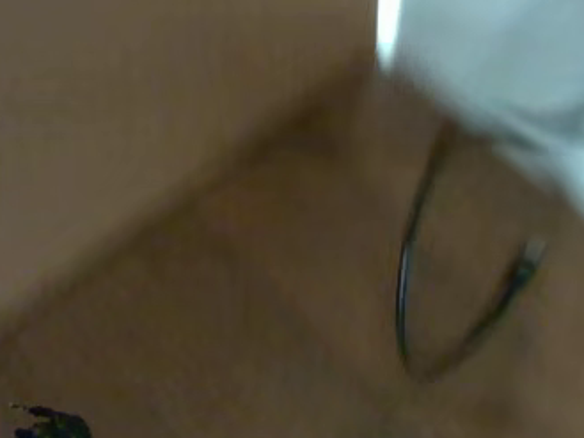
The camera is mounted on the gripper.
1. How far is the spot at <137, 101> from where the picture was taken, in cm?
I'd say 24.0 centimeters.
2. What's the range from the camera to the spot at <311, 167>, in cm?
The spot at <311, 167> sits about 30.0 centimeters away.
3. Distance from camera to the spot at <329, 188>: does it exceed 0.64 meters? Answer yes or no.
no
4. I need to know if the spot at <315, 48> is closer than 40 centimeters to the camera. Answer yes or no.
yes
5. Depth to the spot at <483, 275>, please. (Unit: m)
Depth: 0.265 meters.
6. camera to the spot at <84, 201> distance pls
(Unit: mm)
I'd estimate 258 millimeters.
